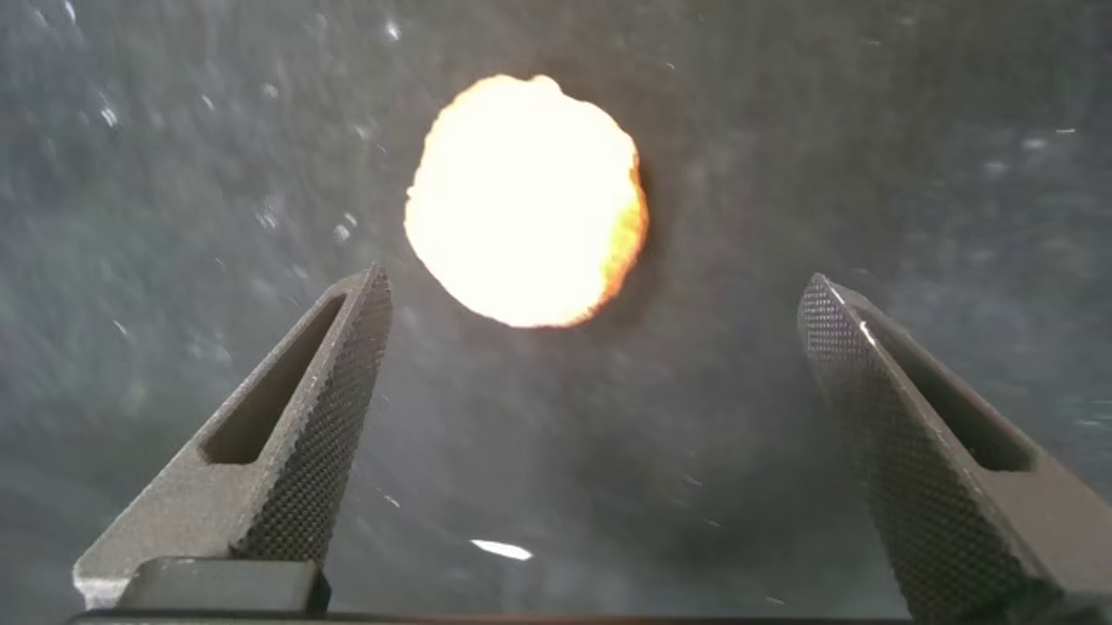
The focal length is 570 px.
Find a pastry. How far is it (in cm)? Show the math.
Location: (529, 198)
Endpoints: (425, 142), (632, 267)
Apparent span = √((632 − 425)² + (267 − 142)²) = 242 px
True span ≈ 7.4 cm
Distance = focal length × true span ÷ apparent span = 570 × 7.4 ÷ 242 = 17.4 cm
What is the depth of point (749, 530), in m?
0.226
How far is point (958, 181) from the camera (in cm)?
19.1
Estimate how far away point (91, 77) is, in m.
0.211
